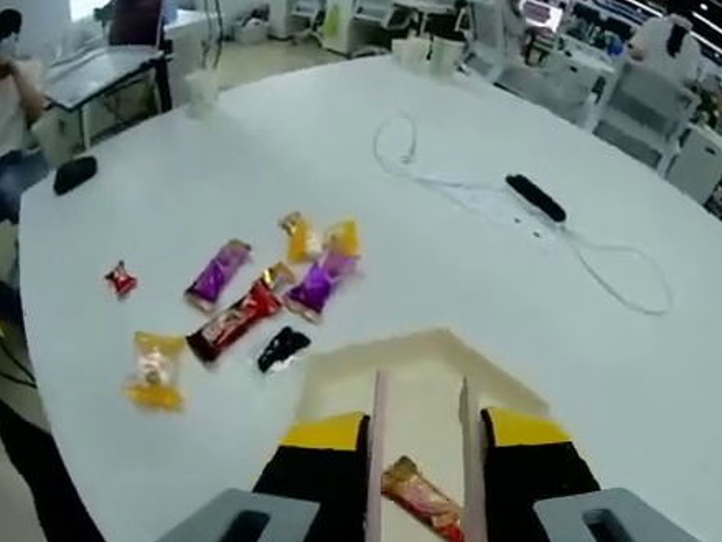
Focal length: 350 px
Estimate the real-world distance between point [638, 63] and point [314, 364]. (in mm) Approx. 1750 mm
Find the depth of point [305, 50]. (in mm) Approx. 3440 mm
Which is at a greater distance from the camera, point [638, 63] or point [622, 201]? Point [638, 63]
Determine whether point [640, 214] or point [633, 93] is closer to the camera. Point [640, 214]
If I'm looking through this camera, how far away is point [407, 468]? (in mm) Approx. 229 mm
